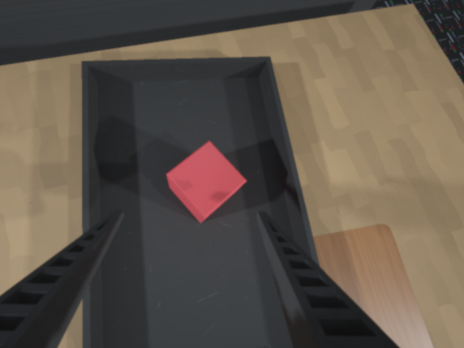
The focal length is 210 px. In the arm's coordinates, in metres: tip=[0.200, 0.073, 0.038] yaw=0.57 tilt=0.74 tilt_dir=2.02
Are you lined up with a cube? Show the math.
Cube: pixel (204, 181)
Where the gripper would land, going straight down: (187, 225)
Offset right in the image ≈ 0.011 m
Offset up in the image ≈ 0.031 m
Image right, in the arm's axes = (cos(yaw), sin(yaw)) = (cos(0.57), sin(0.57)) = (0.842, 0.540)
Image up, in the arm's axes = (-sin(yaw), cos(yaw)) = (-0.540, 0.842)
Move = offset right × image right + offset up × image up = 0.011 × (0.842, 0.540) + 0.031 × (-0.540, 0.842) = (-0.007, 0.032) m
Target = tip + move = (0.200, 0.073) + (-0.007, 0.032) = (0.193, 0.105) m
Length of the move = √((-0.007)² + 0.032²) = 0.033 m
Lined up (within 0.02 m)? 0.033 ≥ 0.02, so no
